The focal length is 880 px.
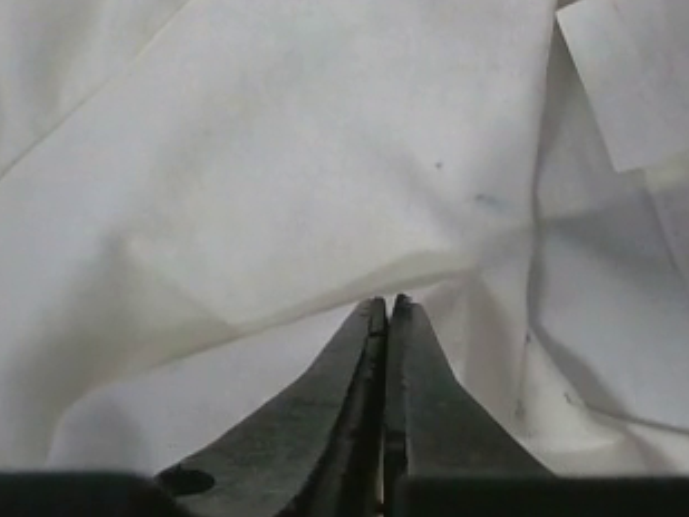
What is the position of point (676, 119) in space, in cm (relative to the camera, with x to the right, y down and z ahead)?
(5.6, -2.4, 14.4)

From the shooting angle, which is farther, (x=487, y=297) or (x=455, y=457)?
(x=487, y=297)

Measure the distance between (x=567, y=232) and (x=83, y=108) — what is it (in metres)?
0.11

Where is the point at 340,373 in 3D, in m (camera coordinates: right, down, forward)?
(0.000, 0.014, 0.110)

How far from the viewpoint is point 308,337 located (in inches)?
7.45

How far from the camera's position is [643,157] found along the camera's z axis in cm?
15.0

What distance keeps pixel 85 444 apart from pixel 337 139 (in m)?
0.12

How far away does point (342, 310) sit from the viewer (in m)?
0.18

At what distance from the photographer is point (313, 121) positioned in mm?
171

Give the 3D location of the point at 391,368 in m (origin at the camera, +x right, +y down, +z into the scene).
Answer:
(0.006, 0.014, 0.114)

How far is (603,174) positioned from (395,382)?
2.81 inches

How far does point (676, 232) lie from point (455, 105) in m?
0.05

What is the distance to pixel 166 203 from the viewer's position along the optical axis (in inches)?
7.61

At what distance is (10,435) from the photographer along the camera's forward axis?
0.831 feet

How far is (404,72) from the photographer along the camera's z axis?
6.24 inches

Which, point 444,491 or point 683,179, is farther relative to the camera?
point 683,179

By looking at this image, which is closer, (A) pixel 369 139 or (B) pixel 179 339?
(A) pixel 369 139

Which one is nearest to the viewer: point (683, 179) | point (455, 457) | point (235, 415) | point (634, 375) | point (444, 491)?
point (444, 491)

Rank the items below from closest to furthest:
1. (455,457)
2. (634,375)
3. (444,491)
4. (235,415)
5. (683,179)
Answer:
(444,491) → (455,457) → (683,179) → (634,375) → (235,415)

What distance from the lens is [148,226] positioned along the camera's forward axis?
198 mm

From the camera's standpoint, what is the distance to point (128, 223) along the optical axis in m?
0.20

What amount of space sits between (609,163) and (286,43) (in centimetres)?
6.4

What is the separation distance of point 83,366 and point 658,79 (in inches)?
6.24
